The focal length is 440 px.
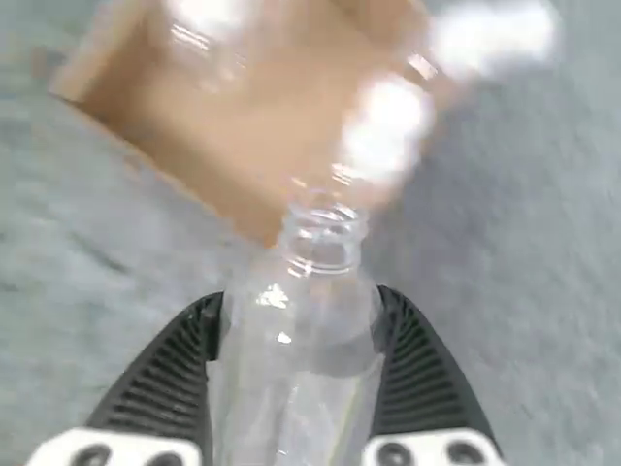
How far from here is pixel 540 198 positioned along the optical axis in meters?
0.380

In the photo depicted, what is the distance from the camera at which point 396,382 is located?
0.326 feet

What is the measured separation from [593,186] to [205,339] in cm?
40.0

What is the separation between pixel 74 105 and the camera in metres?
0.255

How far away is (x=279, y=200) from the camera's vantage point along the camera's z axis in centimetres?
32.5

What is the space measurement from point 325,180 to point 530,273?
193 mm

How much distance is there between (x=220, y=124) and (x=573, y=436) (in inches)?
15.20

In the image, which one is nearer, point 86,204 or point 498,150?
point 86,204

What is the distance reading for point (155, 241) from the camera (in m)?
0.294

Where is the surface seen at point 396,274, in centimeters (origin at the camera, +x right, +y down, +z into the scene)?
(6.0, 3.2, 34.4)

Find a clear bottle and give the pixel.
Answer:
(314,329)

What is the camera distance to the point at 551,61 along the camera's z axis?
1.288ft

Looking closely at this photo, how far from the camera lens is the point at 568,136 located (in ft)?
1.288

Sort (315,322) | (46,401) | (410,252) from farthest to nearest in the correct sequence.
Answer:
(410,252), (46,401), (315,322)

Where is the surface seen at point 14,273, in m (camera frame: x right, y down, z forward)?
(-0.191, 0.024, 0.274)

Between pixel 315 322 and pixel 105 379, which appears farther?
pixel 105 379

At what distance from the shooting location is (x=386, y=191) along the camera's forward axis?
33.6 cm

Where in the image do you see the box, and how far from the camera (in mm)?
(243, 126), 319 mm

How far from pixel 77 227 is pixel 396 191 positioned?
0.744 feet
